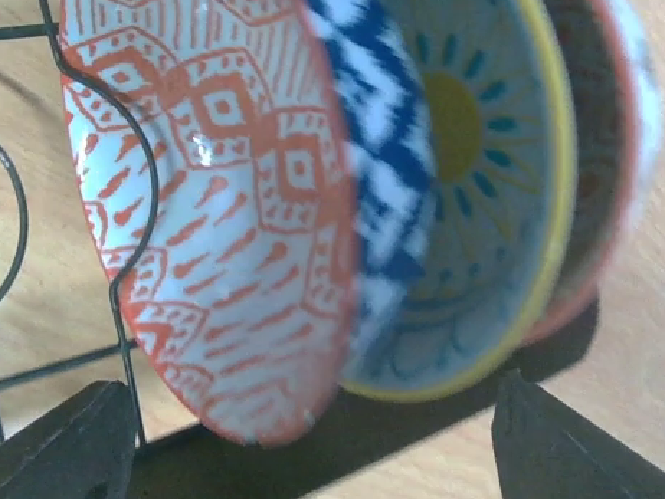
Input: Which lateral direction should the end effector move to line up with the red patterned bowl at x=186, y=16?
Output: Left.
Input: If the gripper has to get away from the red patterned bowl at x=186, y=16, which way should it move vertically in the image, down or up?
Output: Down.
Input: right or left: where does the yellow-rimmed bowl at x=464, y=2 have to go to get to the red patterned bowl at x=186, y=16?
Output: Left.
